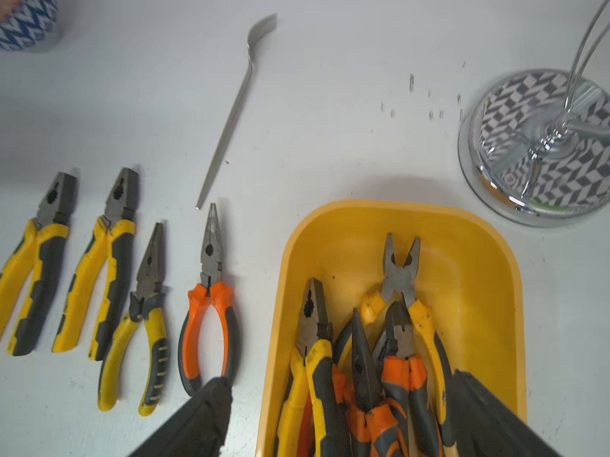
Please report the distance between the lens and the storage box at (393,207). A rough figure will do. Say it as you would aloud. one hundred eighty-one millimetres
what depth is the spot at (244,423) at
A rough figure will do. Say it as you would aloud. two hundred twenty-three millimetres
Which is closer to where the photo was taken from, the spot at (552,196) or the spot at (90,338)? the spot at (552,196)
From the camera, how far is the spot at (197,132)? A rough figure will do. Say it as you would aloud. three hundred two millimetres
Which is nearer to us in this shot, the spot at (566,243) or the spot at (423,397)? the spot at (423,397)
What's the length of the vector from the storage box at (393,207) to the spot at (197,132)? A rough figure will do. Say it as you would aloud. two hundred thirty-seven millimetres
